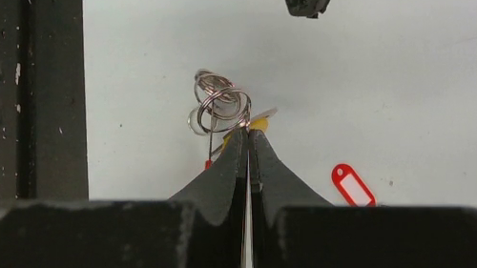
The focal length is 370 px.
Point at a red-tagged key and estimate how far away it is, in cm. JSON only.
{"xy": [347, 182], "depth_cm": 31.4}
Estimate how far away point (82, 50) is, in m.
0.281
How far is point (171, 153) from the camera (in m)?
0.278
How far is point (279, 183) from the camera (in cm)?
9.1
